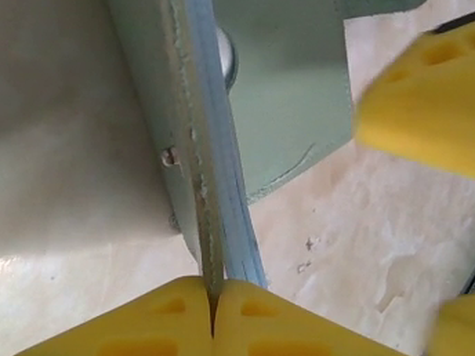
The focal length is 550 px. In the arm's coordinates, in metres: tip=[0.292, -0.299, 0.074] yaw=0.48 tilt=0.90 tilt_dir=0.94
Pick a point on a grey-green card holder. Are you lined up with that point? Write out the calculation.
Grey-green card holder: pixel (260, 10)
Spot straight below the gripper: (32, 233)
Offset right in the picture ≈ 0.069 m
Offset up in the picture ≈ 0.057 m
Picture right, in the arm's axes = (cos(yaw), sin(yaw)) = (cos(0.48), sin(0.48)) = (0.887, 0.462)
Picture up, in the arm's axes = (-sin(yaw), cos(yaw)) = (-0.462, 0.887)
Move = offset right × picture right + offset up × picture up = 0.069 × (0.887, 0.462) + 0.057 × (-0.462, 0.887) = (0.035, 0.082) m
Goal = tip + move = (0.292, -0.299) + (0.035, 0.082) = (0.327, -0.217) m
Length of the move = √(0.035² + 0.082²) = 0.089 m
Lined up (within 0.02 m)? 0.089 ≥ 0.02, so no
